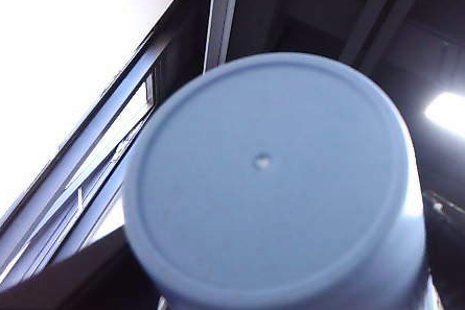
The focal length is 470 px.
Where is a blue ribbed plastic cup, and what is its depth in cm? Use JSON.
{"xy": [274, 225], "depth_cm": 8.6}
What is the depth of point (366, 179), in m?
0.090
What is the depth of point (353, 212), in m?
0.086
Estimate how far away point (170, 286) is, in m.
0.082
